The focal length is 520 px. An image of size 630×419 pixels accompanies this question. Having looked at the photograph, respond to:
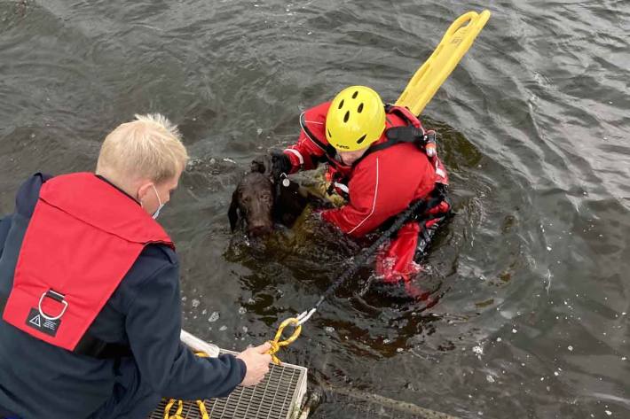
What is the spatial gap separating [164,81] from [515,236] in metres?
5.96

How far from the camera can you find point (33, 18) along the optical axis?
10.2m

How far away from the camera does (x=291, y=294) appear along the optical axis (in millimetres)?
5672

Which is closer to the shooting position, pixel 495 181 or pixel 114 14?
pixel 495 181

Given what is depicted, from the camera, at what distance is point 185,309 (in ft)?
18.1

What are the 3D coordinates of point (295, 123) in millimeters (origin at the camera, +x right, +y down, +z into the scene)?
(-303, -1305, 7922)

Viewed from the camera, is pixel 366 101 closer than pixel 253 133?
Yes

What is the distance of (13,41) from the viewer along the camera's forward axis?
31.8ft

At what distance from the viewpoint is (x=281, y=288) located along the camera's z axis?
5727 mm

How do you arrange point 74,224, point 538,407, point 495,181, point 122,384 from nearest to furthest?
point 74,224
point 122,384
point 538,407
point 495,181

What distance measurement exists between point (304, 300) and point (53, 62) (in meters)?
6.71

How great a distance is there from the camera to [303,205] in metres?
6.00

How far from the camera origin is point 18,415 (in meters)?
2.84

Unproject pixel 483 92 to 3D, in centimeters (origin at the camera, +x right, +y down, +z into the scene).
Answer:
(275, -191, 853)

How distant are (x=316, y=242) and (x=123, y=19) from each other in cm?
685

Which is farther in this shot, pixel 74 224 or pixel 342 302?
pixel 342 302

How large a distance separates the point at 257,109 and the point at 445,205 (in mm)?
3566

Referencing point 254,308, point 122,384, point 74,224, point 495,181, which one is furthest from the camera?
point 495,181

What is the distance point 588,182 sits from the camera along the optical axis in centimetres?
695

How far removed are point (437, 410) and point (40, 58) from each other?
8.74 metres

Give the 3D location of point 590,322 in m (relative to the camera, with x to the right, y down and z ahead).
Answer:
(2.83, 1.17, 5.36)

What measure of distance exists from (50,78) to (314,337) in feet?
22.0

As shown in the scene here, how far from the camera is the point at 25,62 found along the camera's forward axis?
360 inches
